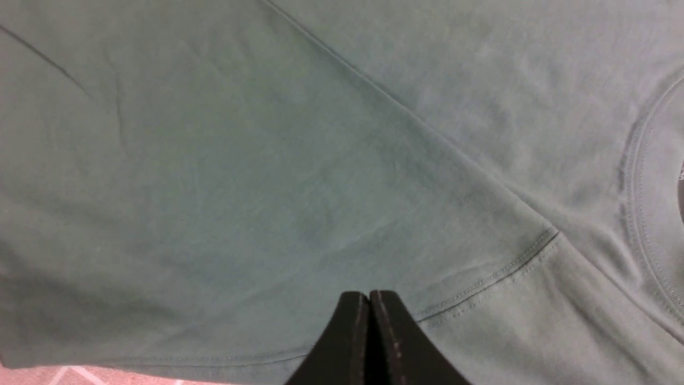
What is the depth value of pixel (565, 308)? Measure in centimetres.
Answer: Roughly 23.2 cm from the viewpoint.
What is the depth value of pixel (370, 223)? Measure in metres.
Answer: I'd estimate 0.241 m.
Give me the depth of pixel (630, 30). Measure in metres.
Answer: Somewhere near 0.273 m.
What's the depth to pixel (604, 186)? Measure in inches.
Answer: About 9.8 in from the camera.
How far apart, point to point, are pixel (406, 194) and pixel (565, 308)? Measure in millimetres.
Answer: About 93 mm, straight-line.
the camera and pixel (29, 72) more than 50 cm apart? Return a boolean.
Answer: false
